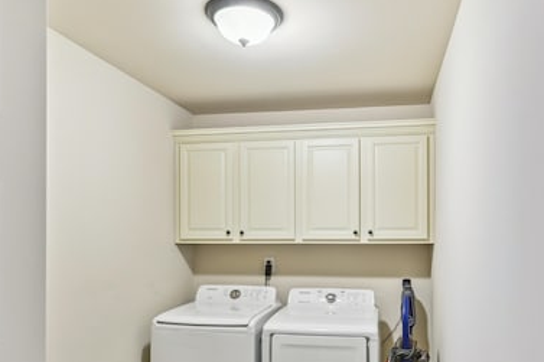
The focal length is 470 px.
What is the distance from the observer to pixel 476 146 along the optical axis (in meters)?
1.53

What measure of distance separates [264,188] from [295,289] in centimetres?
76

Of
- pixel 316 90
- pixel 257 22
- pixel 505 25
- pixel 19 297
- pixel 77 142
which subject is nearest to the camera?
pixel 19 297

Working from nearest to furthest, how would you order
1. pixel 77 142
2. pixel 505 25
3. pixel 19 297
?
pixel 19 297 < pixel 505 25 < pixel 77 142

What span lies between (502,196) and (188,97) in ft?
8.92

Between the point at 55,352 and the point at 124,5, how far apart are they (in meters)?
1.63

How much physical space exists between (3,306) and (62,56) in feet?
6.01

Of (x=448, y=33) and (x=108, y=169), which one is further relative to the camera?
(x=108, y=169)

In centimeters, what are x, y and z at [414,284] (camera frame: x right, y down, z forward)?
(106, 77, 330)

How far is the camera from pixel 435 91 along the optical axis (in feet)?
10.0

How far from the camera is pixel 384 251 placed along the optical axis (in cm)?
339

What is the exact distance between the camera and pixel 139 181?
308cm

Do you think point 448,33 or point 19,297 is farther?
point 448,33

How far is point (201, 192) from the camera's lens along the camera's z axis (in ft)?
11.5

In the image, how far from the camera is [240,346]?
2.69 meters

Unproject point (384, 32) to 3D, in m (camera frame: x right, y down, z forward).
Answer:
(0.56, -0.72, 2.33)

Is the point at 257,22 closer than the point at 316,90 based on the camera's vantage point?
Yes

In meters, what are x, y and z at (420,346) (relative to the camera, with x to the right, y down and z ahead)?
(1.12, 1.25, 3.30)

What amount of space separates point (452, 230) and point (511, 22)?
3.97 ft

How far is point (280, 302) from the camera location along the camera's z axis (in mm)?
3511

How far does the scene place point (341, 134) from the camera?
325 cm

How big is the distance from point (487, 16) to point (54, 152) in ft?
6.50

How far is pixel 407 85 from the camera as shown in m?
3.11
